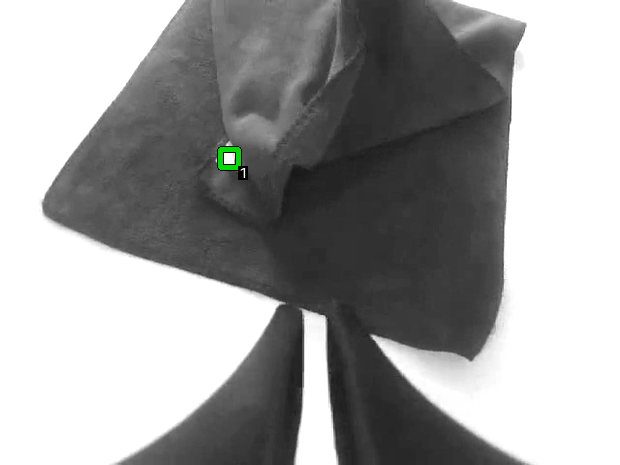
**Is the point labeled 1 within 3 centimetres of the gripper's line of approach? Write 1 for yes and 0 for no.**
0

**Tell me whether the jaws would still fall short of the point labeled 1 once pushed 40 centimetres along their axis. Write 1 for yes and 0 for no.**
0

